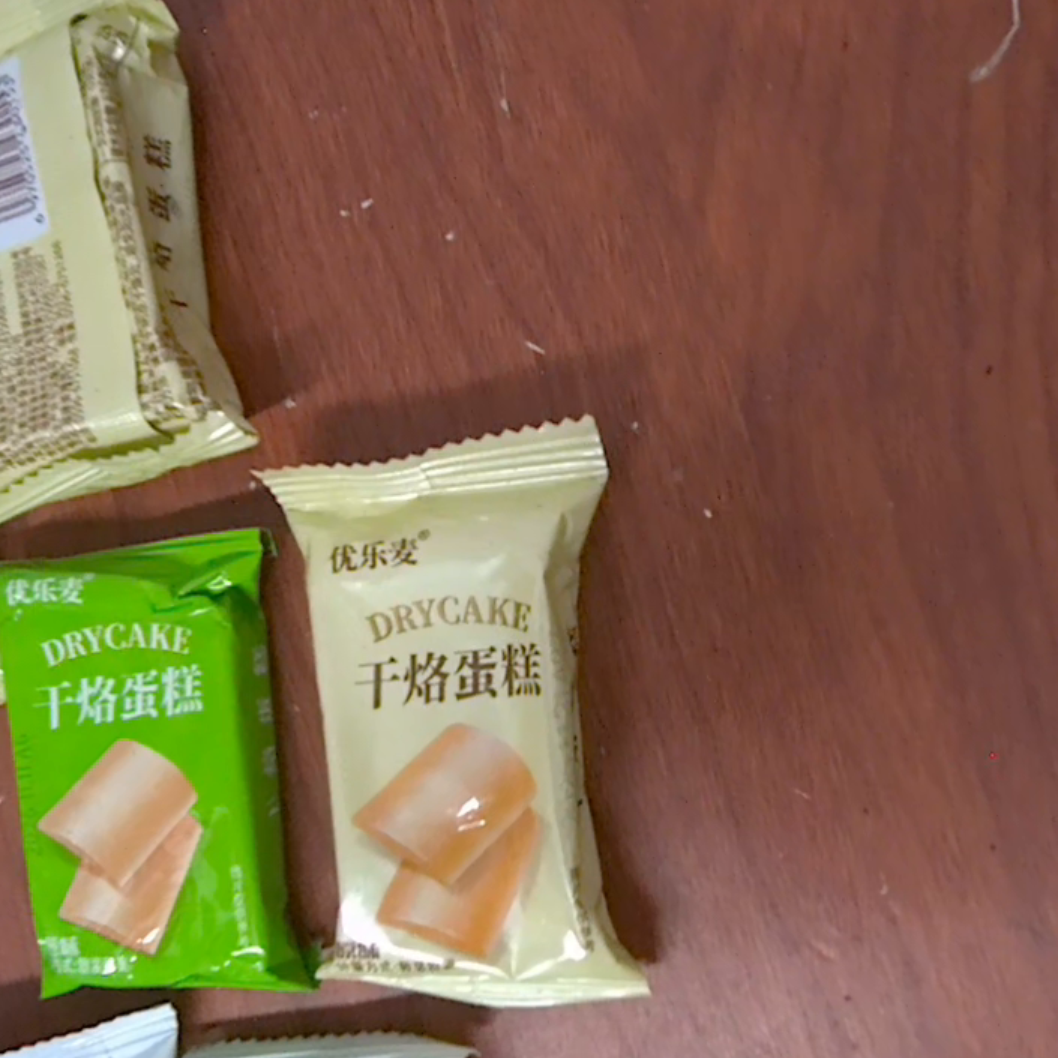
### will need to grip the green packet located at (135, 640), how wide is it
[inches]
1.7

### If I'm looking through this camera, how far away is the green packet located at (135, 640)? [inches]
6.5

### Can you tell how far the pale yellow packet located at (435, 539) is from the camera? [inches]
6.0

